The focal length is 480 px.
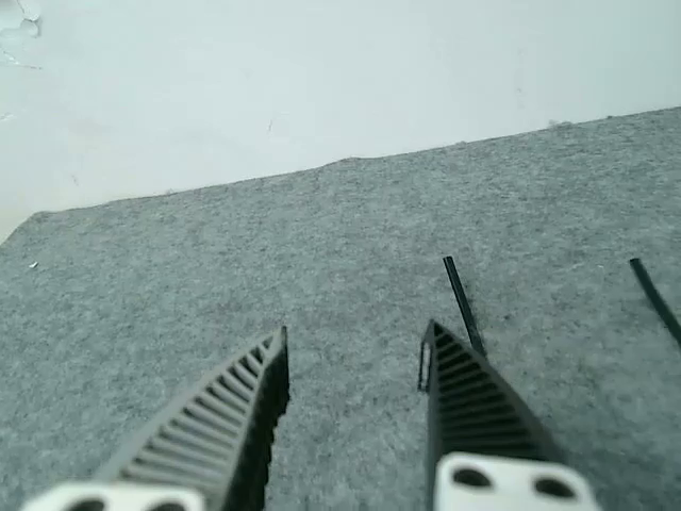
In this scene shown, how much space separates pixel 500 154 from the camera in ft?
1.34

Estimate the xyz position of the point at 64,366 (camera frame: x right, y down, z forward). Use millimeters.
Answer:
(-183, 73, 321)

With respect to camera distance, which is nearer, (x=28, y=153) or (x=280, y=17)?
(x=280, y=17)

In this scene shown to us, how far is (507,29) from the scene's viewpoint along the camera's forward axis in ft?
1.26

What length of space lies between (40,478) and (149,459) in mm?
229

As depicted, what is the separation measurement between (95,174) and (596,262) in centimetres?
46.8

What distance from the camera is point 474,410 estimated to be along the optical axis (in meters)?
0.10

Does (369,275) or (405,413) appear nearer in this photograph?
(405,413)

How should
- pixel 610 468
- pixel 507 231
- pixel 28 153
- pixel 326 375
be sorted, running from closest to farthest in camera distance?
pixel 610 468
pixel 326 375
pixel 507 231
pixel 28 153

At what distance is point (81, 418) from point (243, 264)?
0.14 meters

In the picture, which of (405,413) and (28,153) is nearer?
(405,413)

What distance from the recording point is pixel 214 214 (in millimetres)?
440

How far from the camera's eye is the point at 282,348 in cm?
11.4

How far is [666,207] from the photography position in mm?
308

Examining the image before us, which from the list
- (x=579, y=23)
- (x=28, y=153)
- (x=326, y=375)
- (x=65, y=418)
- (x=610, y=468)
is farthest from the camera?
(x=28, y=153)

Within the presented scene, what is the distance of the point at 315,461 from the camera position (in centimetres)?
22.4

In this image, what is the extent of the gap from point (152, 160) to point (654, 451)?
1.519 ft

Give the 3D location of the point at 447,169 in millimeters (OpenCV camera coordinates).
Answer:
(93, -74, 408)

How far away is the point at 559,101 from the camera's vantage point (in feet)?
1.35

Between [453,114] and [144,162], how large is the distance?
1.005 ft

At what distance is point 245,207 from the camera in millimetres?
436

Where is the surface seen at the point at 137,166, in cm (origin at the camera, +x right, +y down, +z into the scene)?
(-20.4, -9.1, 49.1)

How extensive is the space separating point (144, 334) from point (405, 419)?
0.19 m
